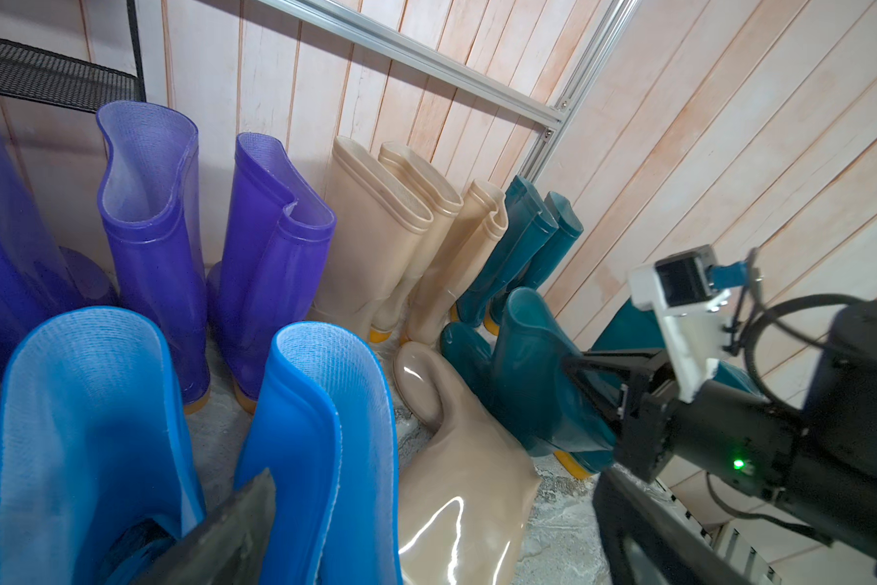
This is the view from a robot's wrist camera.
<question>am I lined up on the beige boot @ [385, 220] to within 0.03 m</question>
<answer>nope</answer>
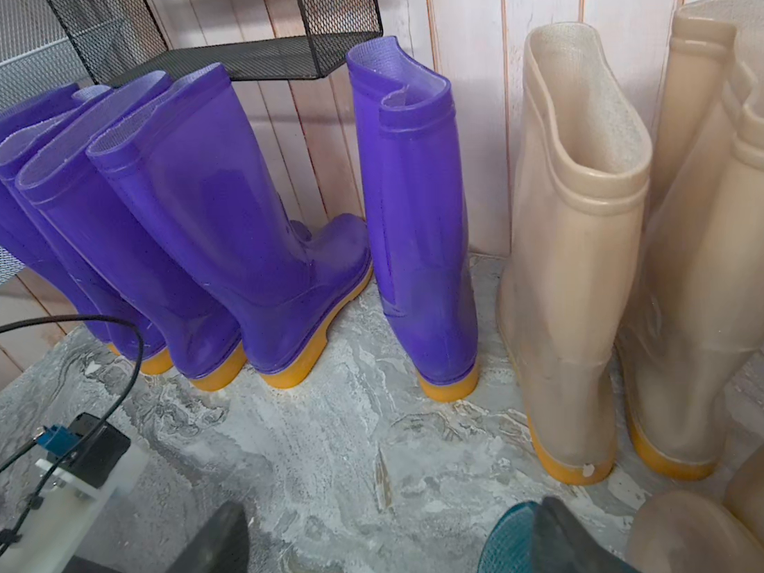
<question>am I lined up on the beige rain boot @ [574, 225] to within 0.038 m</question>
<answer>nope</answer>
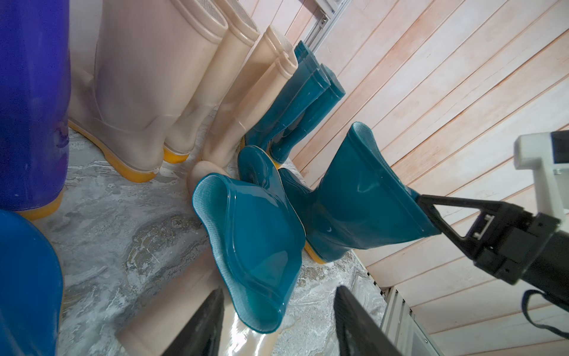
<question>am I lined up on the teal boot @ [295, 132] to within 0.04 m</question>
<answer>nope</answer>
